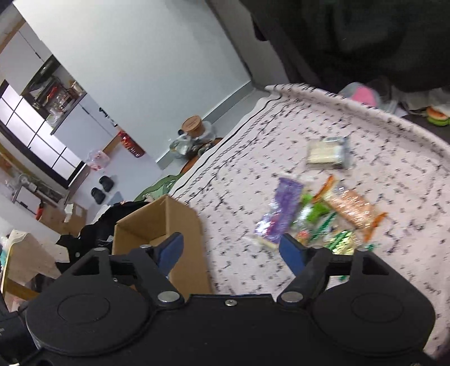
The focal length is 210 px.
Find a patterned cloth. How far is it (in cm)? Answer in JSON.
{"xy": [394, 158], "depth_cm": 26.5}
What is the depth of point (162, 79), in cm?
114.1
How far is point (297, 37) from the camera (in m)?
0.320
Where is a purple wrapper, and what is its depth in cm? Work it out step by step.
Location: (281, 211)
Edge pixels: (269, 207), (294, 218)
Span in the image = √((294 - 269)² + (218 - 207)²) = 27 px
True span ≈ 4.1 cm
Distance from the camera = focal length × true span / span in the image = 210 × 4.1 / 27 = 31.9 cm
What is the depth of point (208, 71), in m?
1.264
